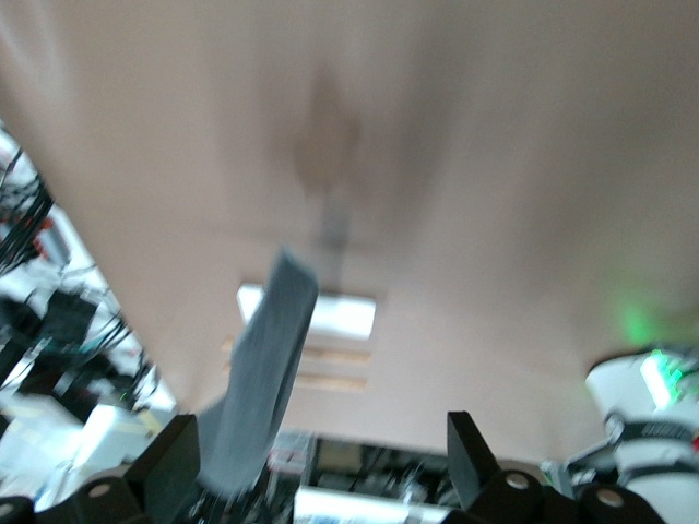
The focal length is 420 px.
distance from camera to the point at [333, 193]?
53.8 centimetres

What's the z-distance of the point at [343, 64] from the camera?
41.4 centimetres

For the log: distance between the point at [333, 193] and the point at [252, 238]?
15.4 centimetres

